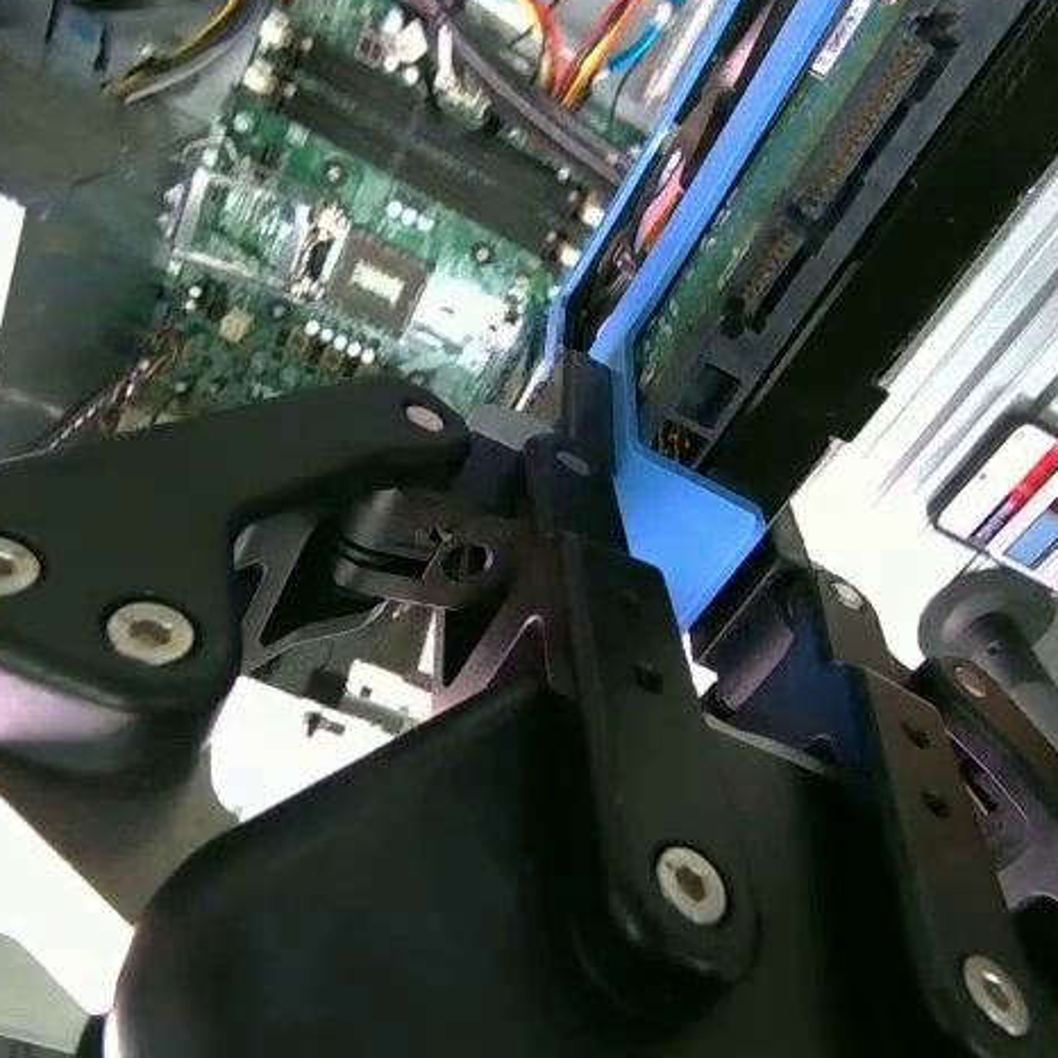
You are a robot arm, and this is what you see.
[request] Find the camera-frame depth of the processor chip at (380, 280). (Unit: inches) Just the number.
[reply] 16.9
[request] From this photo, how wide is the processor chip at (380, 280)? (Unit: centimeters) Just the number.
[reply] 4.0
